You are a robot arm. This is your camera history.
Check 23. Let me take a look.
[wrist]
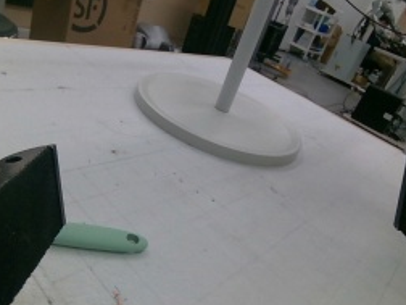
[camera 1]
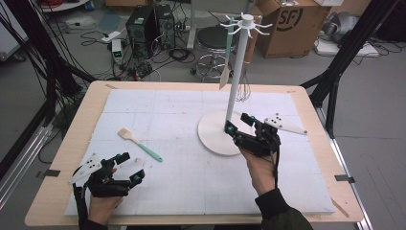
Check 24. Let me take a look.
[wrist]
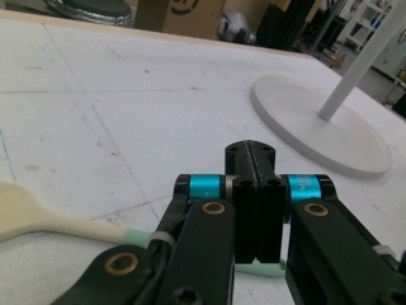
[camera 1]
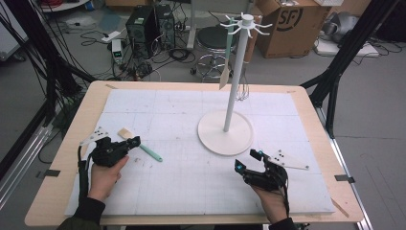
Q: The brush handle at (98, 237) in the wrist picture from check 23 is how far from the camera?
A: I'd estimate 0.192m.
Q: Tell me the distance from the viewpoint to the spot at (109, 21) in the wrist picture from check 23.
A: Around 1.842m.
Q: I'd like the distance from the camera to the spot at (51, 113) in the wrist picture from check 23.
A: Roughly 0.300m from the viewpoint.
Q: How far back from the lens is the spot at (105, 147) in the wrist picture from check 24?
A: About 0.206m from the camera.
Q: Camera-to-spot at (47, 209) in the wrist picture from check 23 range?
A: Looks like 0.086m.
